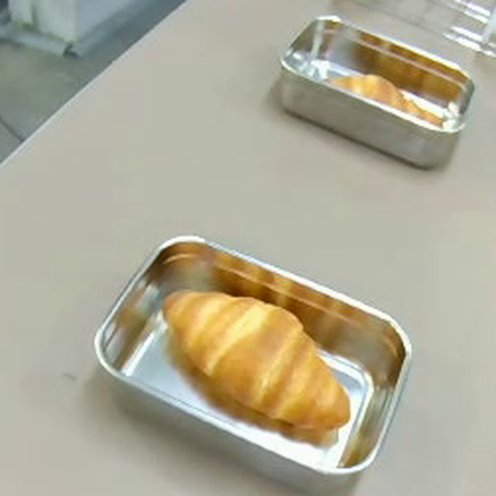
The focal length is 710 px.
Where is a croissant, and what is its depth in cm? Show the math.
Location: (250, 349)
Opposite edges: (170, 295), (349, 414)
Size in pixels = sqrt((349 - 170)^2 + (414 - 295)^2) = 215 px
Real size: about 14.6 cm
Distance from the camera = focal length * real size / size in pixels = 710 * 14.6 / 215 = 48.2 cm
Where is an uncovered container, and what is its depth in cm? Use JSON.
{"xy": [365, 345], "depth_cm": 47.8}
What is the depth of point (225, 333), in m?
0.464
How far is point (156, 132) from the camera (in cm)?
62.6
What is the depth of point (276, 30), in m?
0.746
